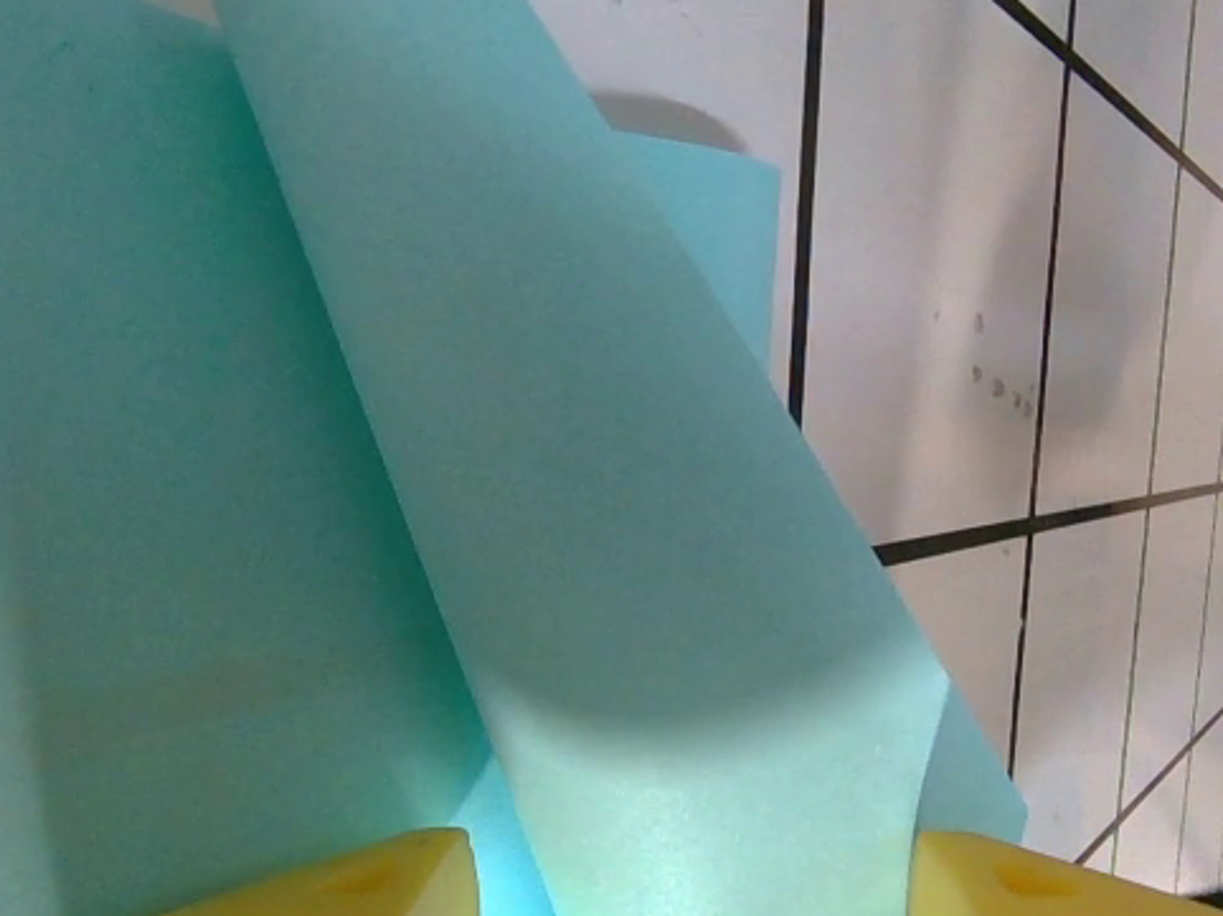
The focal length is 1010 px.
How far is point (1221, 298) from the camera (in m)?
0.347
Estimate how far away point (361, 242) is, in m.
0.075
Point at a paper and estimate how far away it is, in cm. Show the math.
Location: (709, 686)
Opposite edges: (426, 570), (794, 431)
Span in pixels = √((794 − 426)² + (570 − 431)²) = 393 px
True span ≈ 3.3 cm
Distance = focal length × true span / span in pixels = 1010 × 3.3 / 393 = 8.5 cm
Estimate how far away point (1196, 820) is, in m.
0.415
